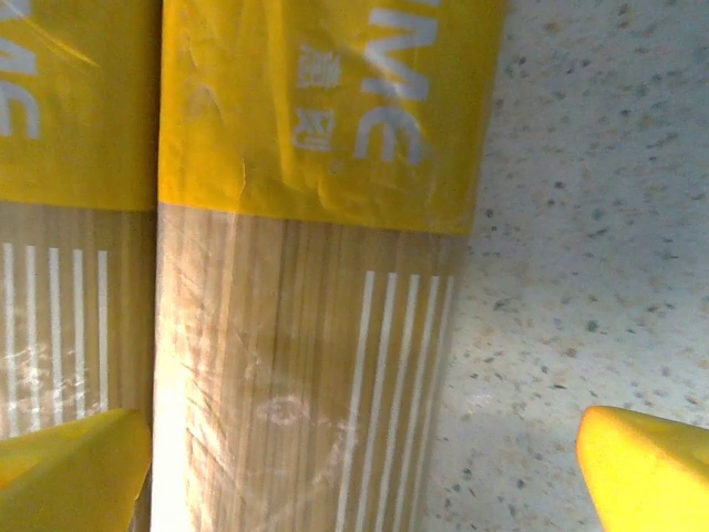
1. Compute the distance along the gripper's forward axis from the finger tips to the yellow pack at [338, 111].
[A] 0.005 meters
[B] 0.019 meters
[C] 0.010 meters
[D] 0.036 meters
D
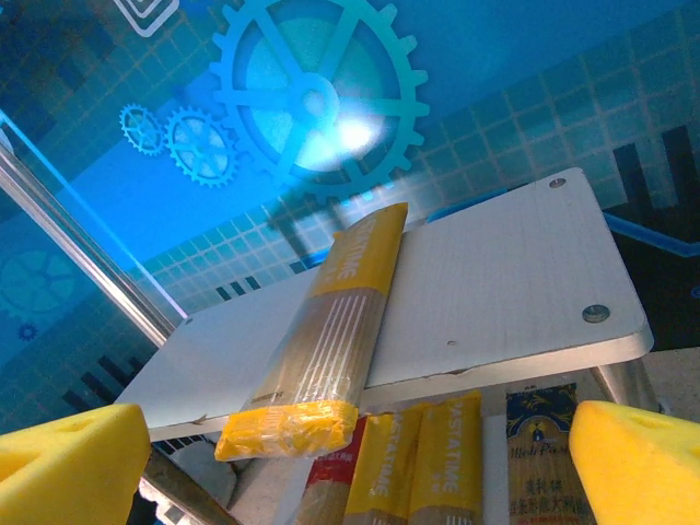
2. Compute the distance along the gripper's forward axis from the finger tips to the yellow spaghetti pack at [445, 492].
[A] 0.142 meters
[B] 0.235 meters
B
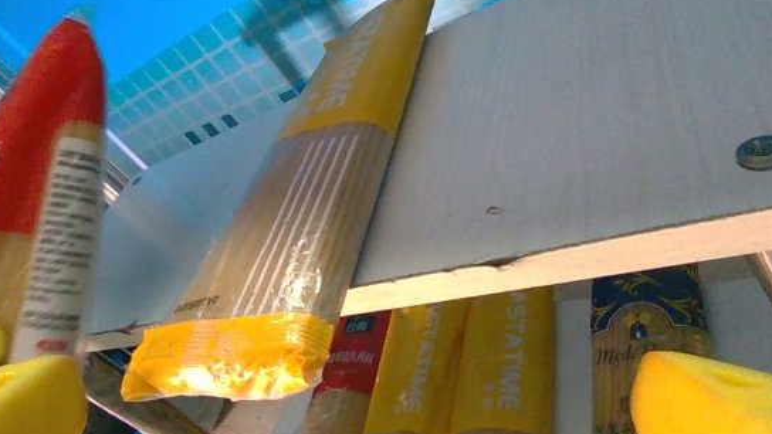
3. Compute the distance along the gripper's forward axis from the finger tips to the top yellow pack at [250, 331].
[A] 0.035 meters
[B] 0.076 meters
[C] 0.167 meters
B
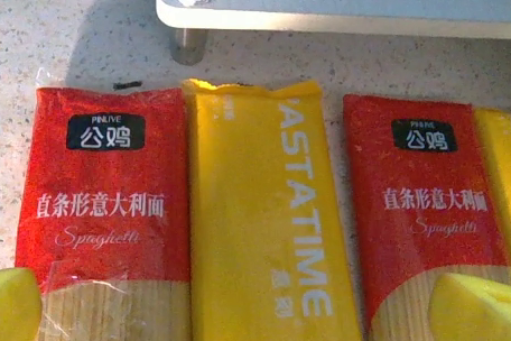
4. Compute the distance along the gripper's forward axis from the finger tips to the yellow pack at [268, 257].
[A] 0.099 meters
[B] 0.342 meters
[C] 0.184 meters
A
